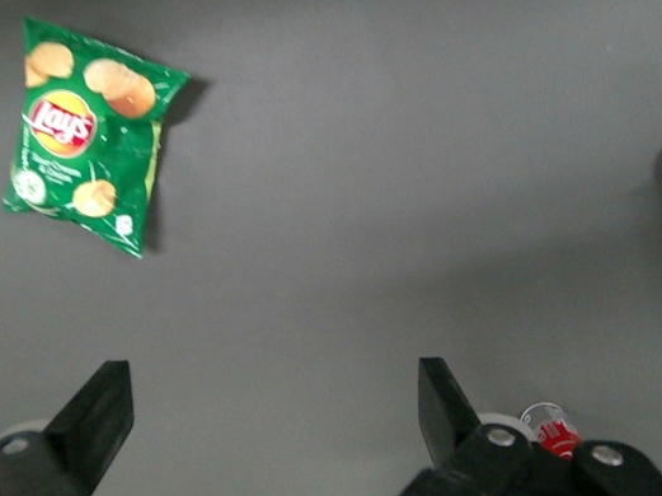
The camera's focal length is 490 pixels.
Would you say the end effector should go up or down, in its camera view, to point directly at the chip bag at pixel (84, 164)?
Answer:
up
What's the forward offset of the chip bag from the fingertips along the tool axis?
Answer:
about 32.5 cm
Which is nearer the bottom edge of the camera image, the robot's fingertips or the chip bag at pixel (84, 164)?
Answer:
the robot's fingertips
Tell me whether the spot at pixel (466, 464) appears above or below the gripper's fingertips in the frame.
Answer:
below
